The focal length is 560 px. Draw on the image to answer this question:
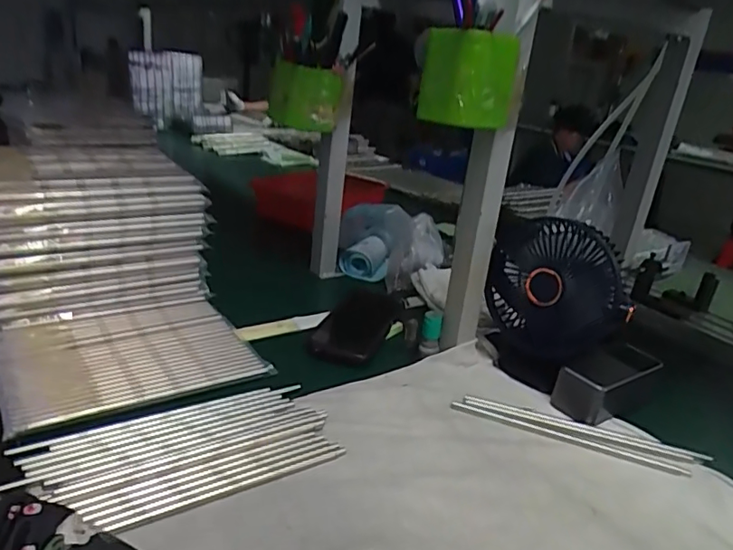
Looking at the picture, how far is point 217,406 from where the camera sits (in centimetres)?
54.1

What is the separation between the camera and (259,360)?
61.4 cm

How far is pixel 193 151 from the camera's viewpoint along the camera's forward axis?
1.905 m

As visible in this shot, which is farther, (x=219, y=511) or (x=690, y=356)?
(x=690, y=356)

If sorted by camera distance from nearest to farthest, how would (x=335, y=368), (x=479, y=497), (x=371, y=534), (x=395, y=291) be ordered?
(x=371, y=534) < (x=479, y=497) < (x=335, y=368) < (x=395, y=291)

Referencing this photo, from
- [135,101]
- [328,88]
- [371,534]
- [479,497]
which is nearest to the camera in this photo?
[371,534]

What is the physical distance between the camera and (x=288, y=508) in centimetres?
43.4

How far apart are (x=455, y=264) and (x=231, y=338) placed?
0.918ft

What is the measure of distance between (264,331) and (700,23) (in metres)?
0.691

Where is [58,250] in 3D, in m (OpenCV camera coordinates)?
(-0.336, -0.027, 0.606)

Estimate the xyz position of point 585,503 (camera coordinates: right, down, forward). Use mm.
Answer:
(186, 193, 470)

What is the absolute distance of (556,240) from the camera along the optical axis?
605 millimetres

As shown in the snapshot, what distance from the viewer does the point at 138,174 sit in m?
0.692

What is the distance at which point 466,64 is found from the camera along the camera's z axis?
51.8 centimetres

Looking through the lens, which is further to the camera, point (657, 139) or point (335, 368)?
point (657, 139)

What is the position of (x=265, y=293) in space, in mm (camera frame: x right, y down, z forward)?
(-140, 26, 768)

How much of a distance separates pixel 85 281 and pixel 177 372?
17.1 centimetres

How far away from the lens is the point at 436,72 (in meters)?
0.549

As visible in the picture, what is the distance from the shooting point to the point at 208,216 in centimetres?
69.9

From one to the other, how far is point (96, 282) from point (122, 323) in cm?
5.6

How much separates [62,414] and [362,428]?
0.875 feet

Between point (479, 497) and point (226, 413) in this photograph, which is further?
point (226, 413)

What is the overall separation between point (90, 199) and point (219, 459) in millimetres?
332
